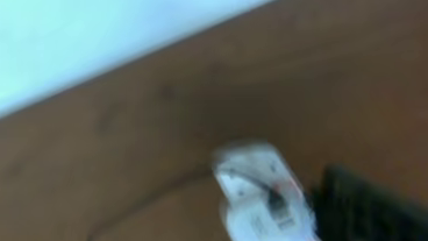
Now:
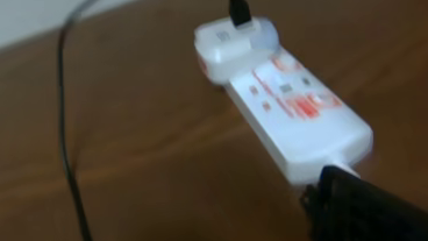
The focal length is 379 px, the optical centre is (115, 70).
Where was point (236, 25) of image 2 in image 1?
[271, 211]
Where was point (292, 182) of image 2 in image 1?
out of view
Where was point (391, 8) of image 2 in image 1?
[416, 144]
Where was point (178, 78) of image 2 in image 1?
[201, 220]
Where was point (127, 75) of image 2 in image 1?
[144, 203]
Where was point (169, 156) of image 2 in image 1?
out of view
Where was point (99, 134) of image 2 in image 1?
out of view
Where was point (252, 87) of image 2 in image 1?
out of view
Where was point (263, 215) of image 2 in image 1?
out of view
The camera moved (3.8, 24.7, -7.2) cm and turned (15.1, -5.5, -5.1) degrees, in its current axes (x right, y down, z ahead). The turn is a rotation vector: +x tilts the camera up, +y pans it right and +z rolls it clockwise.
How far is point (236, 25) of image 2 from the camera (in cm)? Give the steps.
In image 1: (271, 211)
Lens distortion: small
With the camera's turn undone = (271, 211) rotated by (-15.1, 5.5, 5.1) degrees = (324, 371)
Shift in y = 371 - 25 = 346 px
Pixels from centre = 371 - 70 = 301 px
Depth = (focal length · move down - pixels from centre · move ahead) / shift = (379 · 24.7 - 301 · (-7.2)) / 346 = (9361.3 - (-2167.2)) / 346 = 11528.5 / 346 = 33.3 cm
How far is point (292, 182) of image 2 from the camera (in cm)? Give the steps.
In image 1: out of view, so can't triangulate
Estimated depth ≈ 25.7 cm
